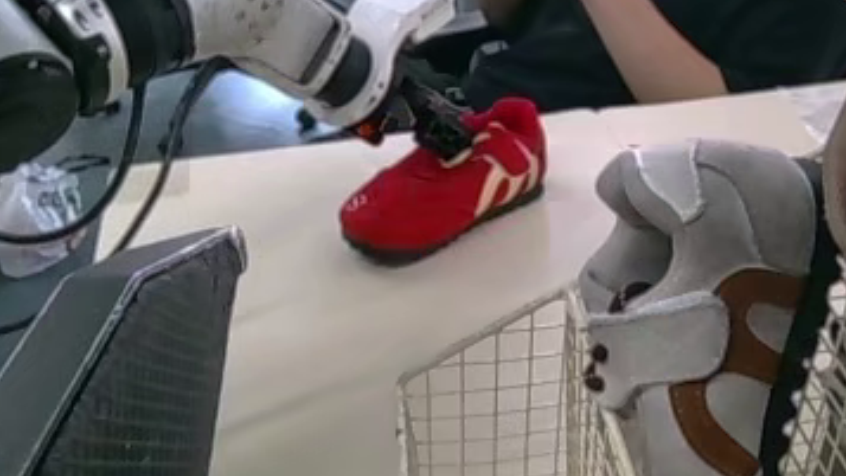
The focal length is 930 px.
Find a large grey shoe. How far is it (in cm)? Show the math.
Pixel: (707, 285)
Edge pixels: (589, 373), (792, 411)
Span in the image = √((792 − 589)² + (411 − 373)²) = 207 px
True span ≈ 6.0 cm
Distance = focal length × true span / span in the image = 930 × 6.0 / 207 = 27.0 cm
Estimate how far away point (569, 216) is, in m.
0.640
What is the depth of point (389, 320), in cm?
53.9
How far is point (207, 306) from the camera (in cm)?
9.1
